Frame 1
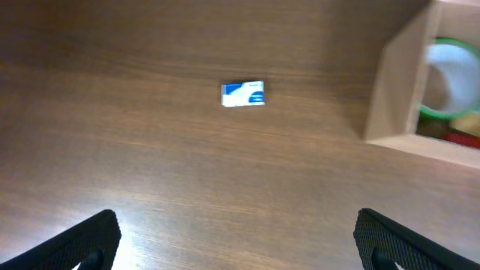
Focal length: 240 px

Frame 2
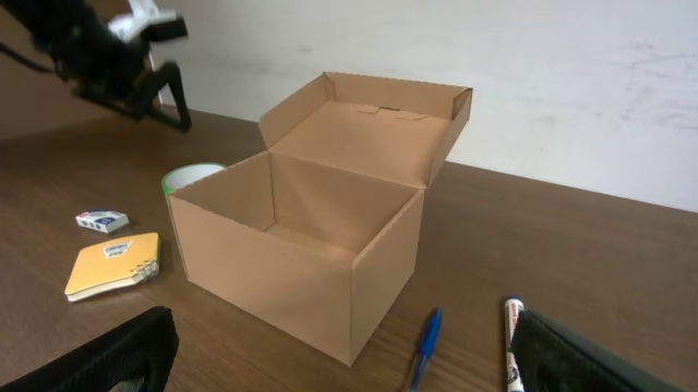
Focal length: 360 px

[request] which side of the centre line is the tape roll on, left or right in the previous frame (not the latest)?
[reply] right
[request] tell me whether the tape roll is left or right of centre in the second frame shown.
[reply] left
